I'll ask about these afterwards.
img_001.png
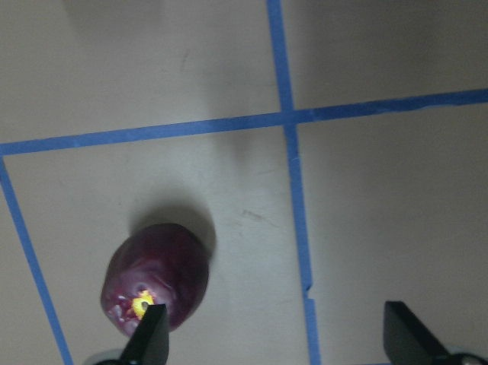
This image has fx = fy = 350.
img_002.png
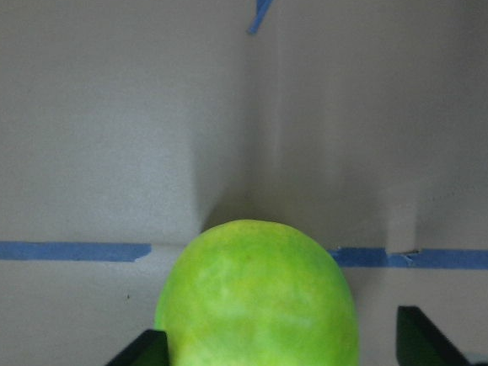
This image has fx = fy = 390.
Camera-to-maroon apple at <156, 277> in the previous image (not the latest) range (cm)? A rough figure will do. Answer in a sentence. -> The camera is 24 cm from the maroon apple at <156, 277> in the previous image (not the latest).
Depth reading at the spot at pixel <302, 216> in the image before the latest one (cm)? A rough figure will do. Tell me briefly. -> 28 cm from the camera.
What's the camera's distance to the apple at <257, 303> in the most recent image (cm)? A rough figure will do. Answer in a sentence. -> That's 12 cm.
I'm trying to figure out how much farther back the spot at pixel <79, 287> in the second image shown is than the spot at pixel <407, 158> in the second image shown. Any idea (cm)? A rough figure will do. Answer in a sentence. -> I'd say 3 cm.
